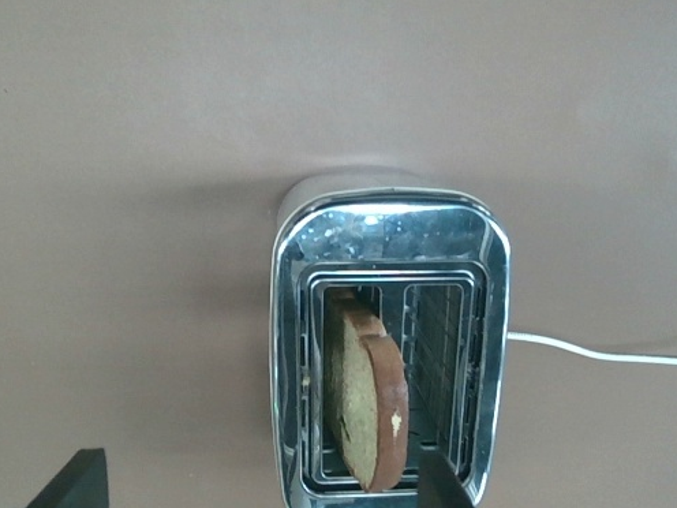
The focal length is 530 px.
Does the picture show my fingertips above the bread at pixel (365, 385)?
no
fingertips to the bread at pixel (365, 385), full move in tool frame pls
49 mm to the right / 25 mm down / 148 mm forward
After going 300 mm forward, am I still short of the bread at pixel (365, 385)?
no
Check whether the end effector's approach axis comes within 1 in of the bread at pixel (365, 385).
no
